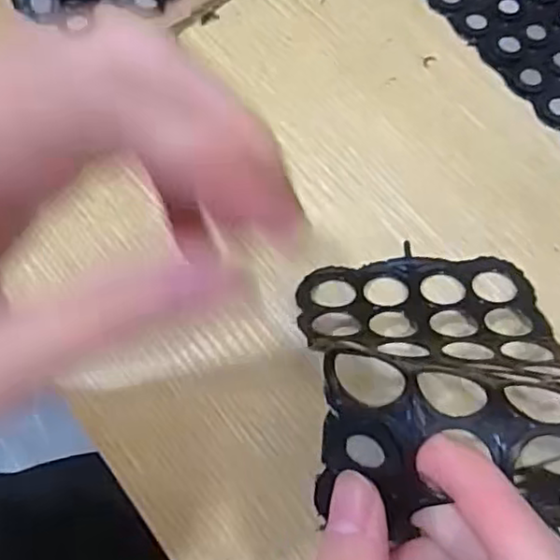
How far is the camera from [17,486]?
41.9 cm

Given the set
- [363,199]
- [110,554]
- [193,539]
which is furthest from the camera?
[110,554]

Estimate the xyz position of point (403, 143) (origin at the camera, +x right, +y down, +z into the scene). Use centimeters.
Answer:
(6.0, -6.5, 31.3)

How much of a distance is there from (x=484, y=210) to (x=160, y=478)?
18.0 cm

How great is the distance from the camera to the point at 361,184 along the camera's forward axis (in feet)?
0.993

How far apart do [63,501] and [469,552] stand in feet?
1.060

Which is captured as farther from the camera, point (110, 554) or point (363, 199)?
point (110, 554)

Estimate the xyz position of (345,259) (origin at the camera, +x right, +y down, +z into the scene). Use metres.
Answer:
(0.029, -0.009, 0.286)

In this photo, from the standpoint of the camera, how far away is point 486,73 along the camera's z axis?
0.331 m

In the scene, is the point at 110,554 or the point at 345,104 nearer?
the point at 345,104

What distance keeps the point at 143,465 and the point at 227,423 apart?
1.37 inches

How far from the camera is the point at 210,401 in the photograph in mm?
259

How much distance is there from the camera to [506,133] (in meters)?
0.314

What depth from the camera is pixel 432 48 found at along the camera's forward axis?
337 mm

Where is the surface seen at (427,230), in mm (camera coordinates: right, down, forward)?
(67, -22, 290)

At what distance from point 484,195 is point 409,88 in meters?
0.072

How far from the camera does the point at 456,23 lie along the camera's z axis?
0.346 metres

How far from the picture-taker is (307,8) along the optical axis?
1.170 feet

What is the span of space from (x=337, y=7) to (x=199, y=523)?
0.268 meters

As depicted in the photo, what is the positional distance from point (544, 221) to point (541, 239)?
11 mm

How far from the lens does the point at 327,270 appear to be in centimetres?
28.4

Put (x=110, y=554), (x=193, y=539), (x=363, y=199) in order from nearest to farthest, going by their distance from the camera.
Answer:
1. (x=193, y=539)
2. (x=363, y=199)
3. (x=110, y=554)
